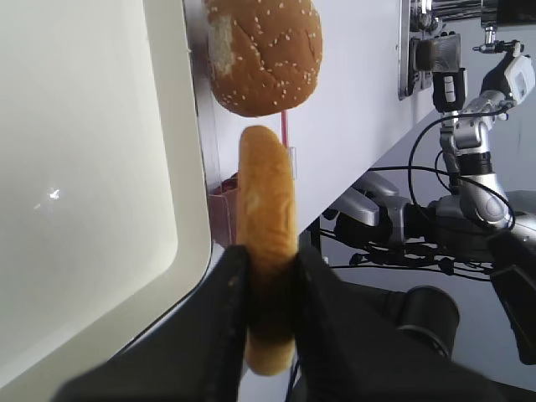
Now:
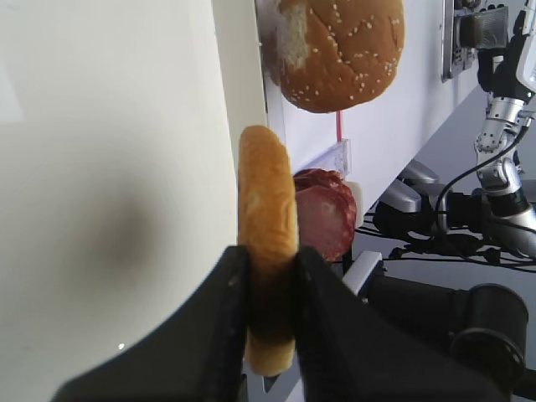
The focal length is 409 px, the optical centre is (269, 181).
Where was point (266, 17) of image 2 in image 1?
[199, 26]
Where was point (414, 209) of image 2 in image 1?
[372, 220]
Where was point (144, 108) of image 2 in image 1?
[69, 104]
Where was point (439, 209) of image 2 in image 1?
[397, 221]
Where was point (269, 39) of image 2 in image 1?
[203, 47]
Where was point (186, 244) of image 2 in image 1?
[113, 235]
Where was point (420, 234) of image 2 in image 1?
[379, 246]
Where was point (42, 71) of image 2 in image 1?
out of view
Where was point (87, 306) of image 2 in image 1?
[4, 286]
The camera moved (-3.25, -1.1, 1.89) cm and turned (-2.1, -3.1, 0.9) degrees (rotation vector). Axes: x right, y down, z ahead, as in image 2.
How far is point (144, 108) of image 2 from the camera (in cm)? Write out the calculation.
In image 1: (69, 104)
Lens distortion: small
Without the rotation = (69, 104) rotated by (2.1, 3.1, -0.9) degrees = (93, 93)
Parallax in x = 93 - 144 = -51 px
Pixels from centre = 93 - 269 = -176 px
Depth = (focal length * move right - pixels from centre * move ahead) / parallax = (409 * (-3.25) - (-176) * 1.89) / (-51) = (-1329.25 - (-332.64)) / (-51) = -996.61 / (-51) = 19.5 cm
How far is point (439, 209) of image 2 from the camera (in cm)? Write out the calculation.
In image 1: (397, 221)
Lens distortion: small
Without the rotation = (397, 221) rotated by (2.1, 3.1, -0.9) degrees = (422, 204)
Parallax in x = 422 - 439 = -17 px
Pixels from centre = 422 - 269 = 153 px
Depth = (focal length * move right - pixels from centre * move ahead) / parallax = (409 * (-3.25) - 153 * 1.89) / (-17) = (-1329.25 - 289.17) / (-17) = -1618.42 / (-17) = 95.2 cm
